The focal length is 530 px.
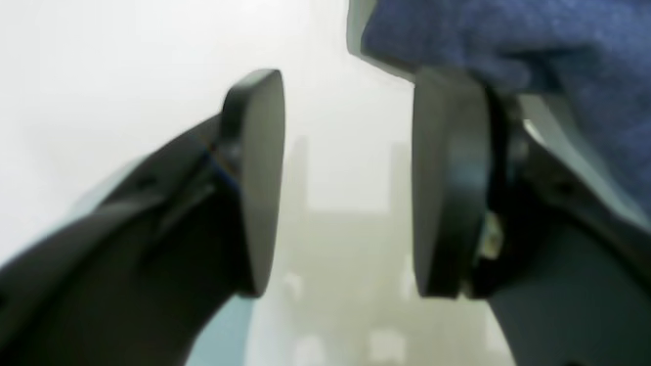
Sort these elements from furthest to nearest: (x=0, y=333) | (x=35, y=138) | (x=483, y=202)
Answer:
(x=35, y=138) > (x=483, y=202) > (x=0, y=333)

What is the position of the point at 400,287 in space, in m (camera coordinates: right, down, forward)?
(0.030, 0.040, 0.211)

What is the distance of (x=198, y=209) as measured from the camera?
0.086m

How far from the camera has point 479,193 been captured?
0.084 m

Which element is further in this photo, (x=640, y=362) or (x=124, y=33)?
(x=124, y=33)

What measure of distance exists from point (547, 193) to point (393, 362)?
14.9 centimetres

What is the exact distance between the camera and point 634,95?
0.645 ft

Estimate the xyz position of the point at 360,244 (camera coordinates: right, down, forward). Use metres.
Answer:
(0.014, 0.023, 0.204)

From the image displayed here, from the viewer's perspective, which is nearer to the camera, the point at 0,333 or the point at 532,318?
the point at 0,333

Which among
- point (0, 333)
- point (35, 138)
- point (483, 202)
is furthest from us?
point (35, 138)

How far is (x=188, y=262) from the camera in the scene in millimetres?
87

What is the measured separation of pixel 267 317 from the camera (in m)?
0.195

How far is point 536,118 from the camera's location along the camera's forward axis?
0.224 metres

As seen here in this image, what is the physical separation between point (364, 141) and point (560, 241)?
0.419ft

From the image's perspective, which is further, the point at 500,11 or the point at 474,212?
the point at 500,11

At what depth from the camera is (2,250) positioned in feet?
0.547

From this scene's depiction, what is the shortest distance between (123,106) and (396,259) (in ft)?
0.370

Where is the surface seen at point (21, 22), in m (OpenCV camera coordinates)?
(-0.090, -0.048, 0.162)

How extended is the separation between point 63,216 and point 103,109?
0.035 m

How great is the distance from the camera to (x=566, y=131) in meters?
0.229

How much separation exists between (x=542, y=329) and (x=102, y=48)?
0.491 feet

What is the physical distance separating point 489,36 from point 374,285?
0.337 feet

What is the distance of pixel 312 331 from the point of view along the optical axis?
0.659 ft
